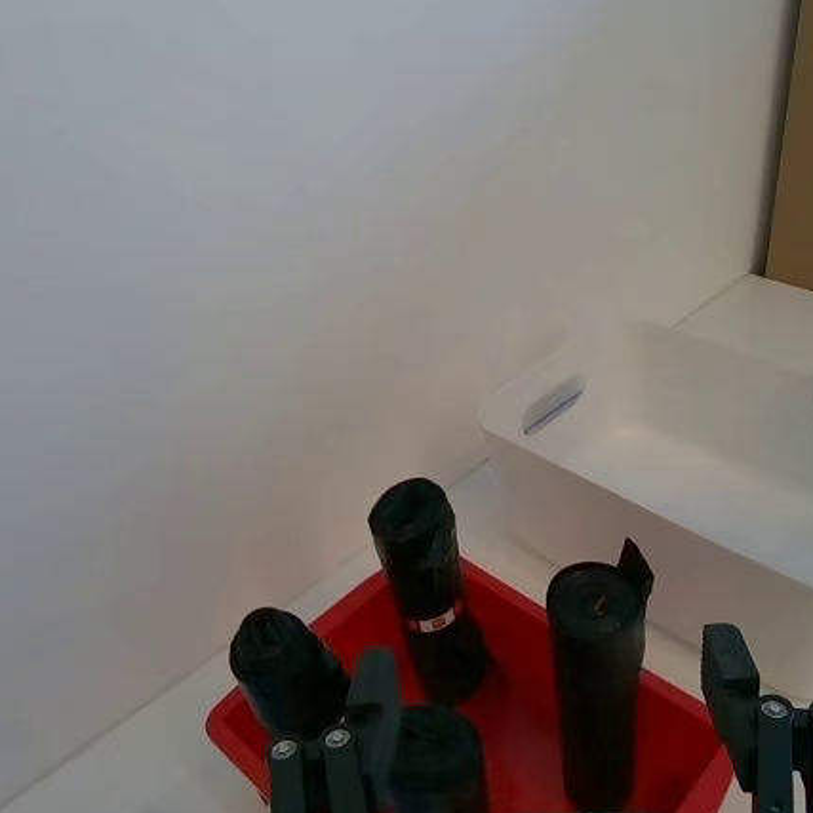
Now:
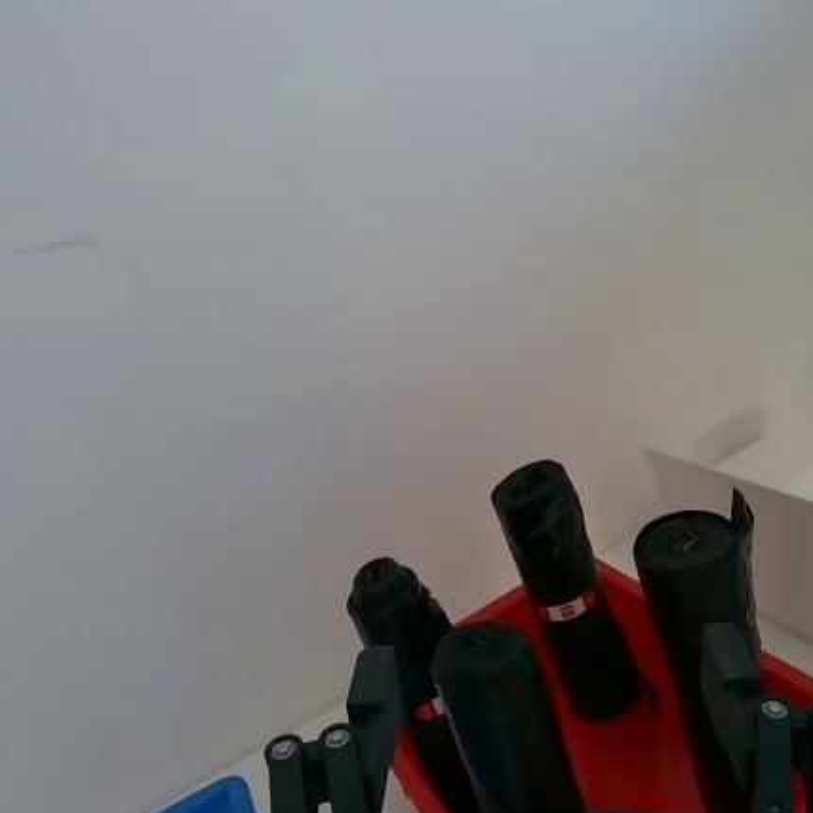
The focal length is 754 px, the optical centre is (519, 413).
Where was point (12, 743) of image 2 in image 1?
out of view
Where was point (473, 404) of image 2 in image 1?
[306, 379]
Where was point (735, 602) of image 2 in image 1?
[634, 652]
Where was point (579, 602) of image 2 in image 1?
[450, 613]
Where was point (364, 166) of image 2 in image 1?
[194, 109]
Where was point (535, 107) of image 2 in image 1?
[392, 48]
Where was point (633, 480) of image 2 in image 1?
[453, 437]
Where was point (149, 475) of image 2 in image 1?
out of view
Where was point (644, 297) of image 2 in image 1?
[480, 259]
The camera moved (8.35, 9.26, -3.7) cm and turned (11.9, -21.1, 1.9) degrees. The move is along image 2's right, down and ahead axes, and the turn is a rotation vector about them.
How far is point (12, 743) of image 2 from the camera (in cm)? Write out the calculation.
In image 1: out of view, so can't triangulate
Estimated depth ≈ 44.6 cm
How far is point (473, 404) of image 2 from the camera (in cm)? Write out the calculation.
In image 1: (306, 379)
Lens distortion: small
With the camera's turn undone = (306, 379) rotated by (-11.9, 21.1, -1.9) degrees = (591, 539)
Parallax in y = 539 − 404 = 135 px
Pixels from centre = 539 − 413 = 126 px
Depth = (focal length × move down − pixels from centre × move ahead) / parallax = (754 × 9.26 − 126 × (-3.7)) / 135 = (6982.04 − (-466.2)) / 135 = 7448.24 / 135 = 55.2 cm
